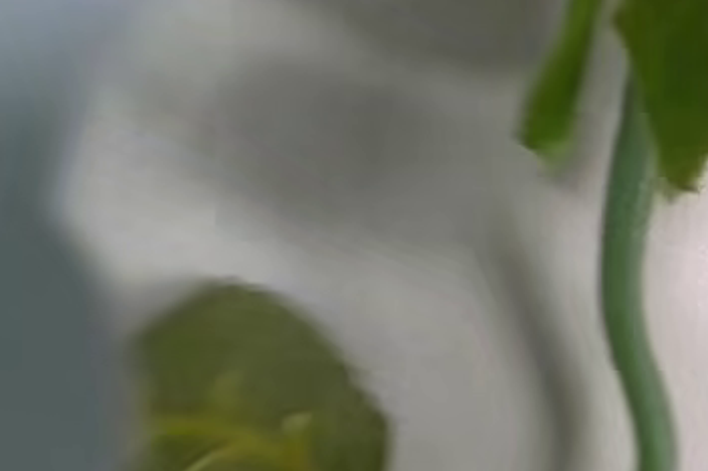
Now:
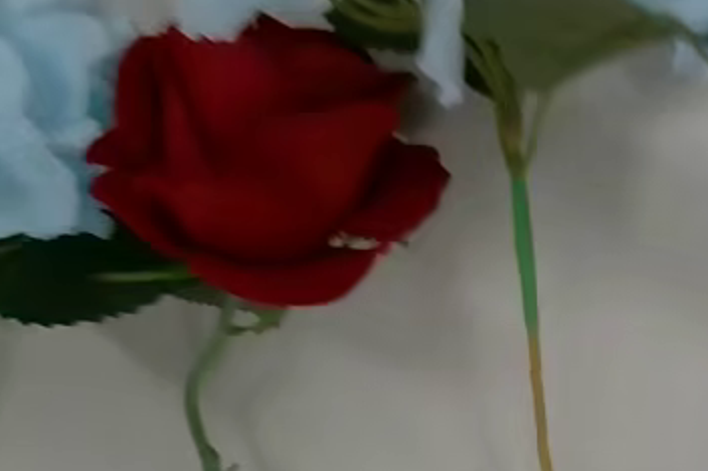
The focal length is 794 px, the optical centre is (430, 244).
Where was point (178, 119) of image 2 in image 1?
out of view
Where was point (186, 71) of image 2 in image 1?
out of view
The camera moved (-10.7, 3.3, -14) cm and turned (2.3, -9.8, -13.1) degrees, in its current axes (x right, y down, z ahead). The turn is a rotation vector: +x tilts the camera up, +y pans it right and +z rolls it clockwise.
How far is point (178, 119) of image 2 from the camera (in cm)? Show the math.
In image 1: out of view, so can't triangulate
Depth ≈ 19.3 cm
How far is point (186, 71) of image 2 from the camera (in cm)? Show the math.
In image 1: out of view, so can't triangulate
Depth ≈ 18.5 cm
